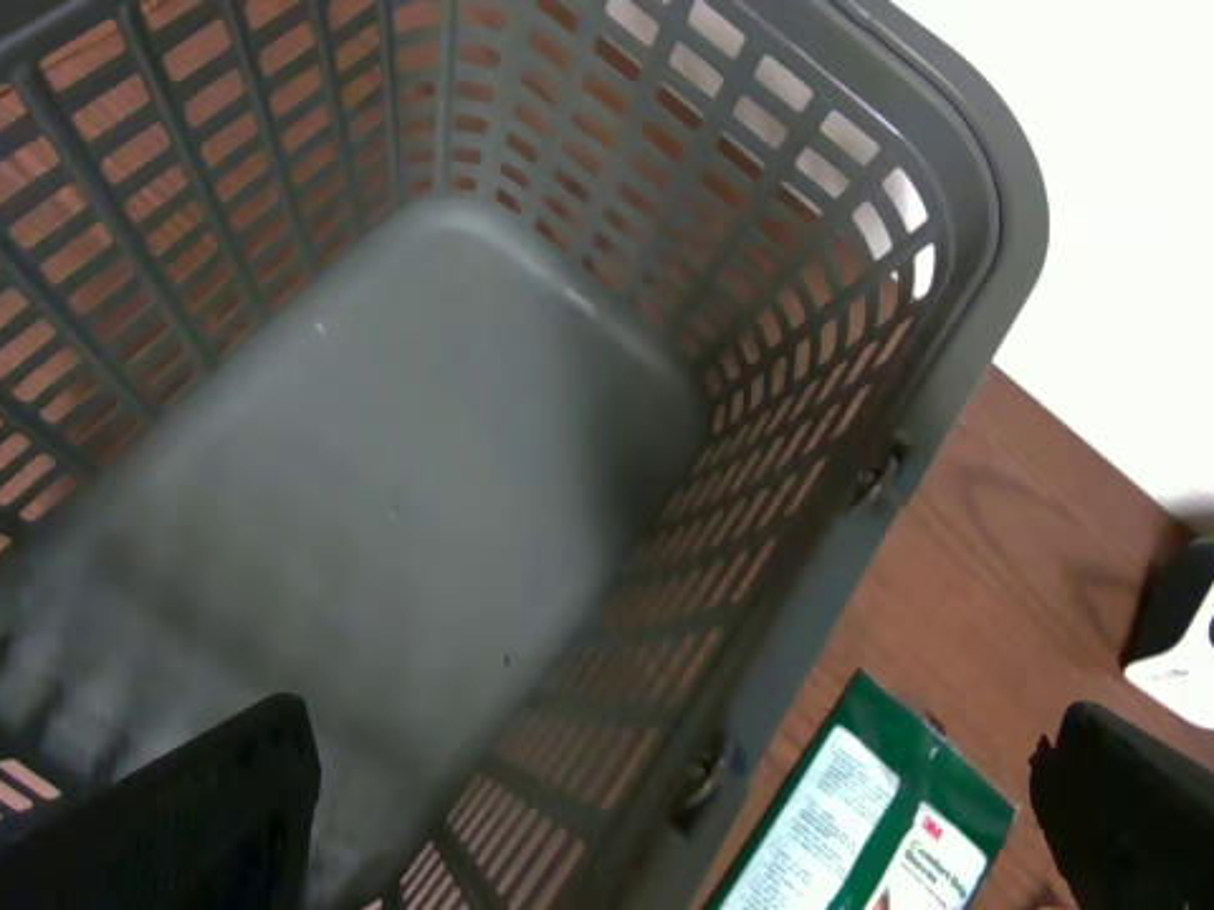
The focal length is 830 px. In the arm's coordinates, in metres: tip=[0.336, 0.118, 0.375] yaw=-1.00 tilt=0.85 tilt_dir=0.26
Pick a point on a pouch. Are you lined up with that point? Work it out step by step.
Pouch: pixel (871, 822)
Spot straight below the gripper: (451, 746)
Offset right in the picture ≈ 0.244 m
Offset up in the picture ≈ -0.040 m
Picture right, in the arm's axes = (cos(yaw), sin(yaw)) = (cos(-1.00), sin(-1.00)) = (0.540, -0.841)
Picture up, in the arm's axes = (-sin(yaw), cos(yaw)) = (0.841, 0.540)
Move = offset right × picture right + offset up × picture up = 0.244 × (0.540, -0.841) + (-0.040) × (0.841, 0.540) = (0.098, -0.227) m
Target = tip + move = (0.336, 0.118) + (0.098, -0.227) = (0.434, -0.109) m
Length of the move = √(0.098² + (-0.227)²) = 0.247 m
Lined up (within 0.02 m)? 0.247 ≥ 0.02, so no
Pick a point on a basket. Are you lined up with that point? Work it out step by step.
Basket: pixel (985, 188)
Spot straight below the gripper: (451, 746)
Offset right in the picture ≈ 0.142 m
Offset up in the picture ≈ 0.184 m
Picture right, in the arm's axes = (cos(yaw), sin(yaw)) = (cos(-1.00), sin(-1.00)) = (0.540, -0.841)
Picture up, in the arm's axes = (-sin(yaw), cos(yaw)) = (0.841, 0.540)
Move = offset right × picture right + offset up × picture up = 0.142 × (0.540, -0.841) + 0.184 × (0.841, 0.540) = (0.231, -0.020) m
Target = tip + move = (0.336, 0.118) + (0.231, -0.020) = (0.567, 0.098) m
Length of the move = √(0.231² + (-0.020)²) = 0.232 m
Lined up (within 0.02 m)? 0.232 ≥ 0.02, so no
